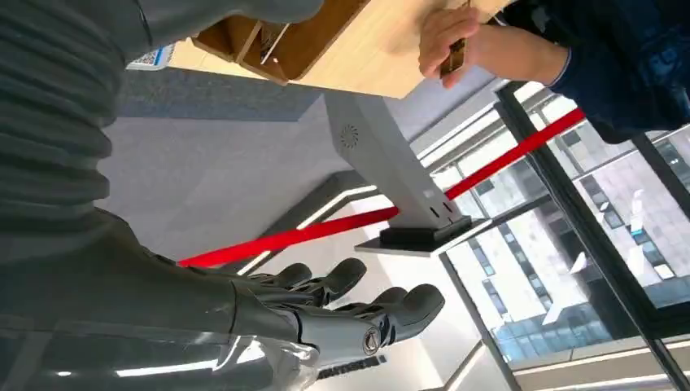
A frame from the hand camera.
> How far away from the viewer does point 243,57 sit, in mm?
Looks like 202 millimetres.
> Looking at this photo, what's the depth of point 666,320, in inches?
Point 666,320 sits about 89.7 inches away.
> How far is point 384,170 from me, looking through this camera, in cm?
Roughly 128.1 centimetres.
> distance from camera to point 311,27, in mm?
About 200 millimetres from the camera.
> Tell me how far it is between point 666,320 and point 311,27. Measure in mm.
Best guess: 3098 millimetres.
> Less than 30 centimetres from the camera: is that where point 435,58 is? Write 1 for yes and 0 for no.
0
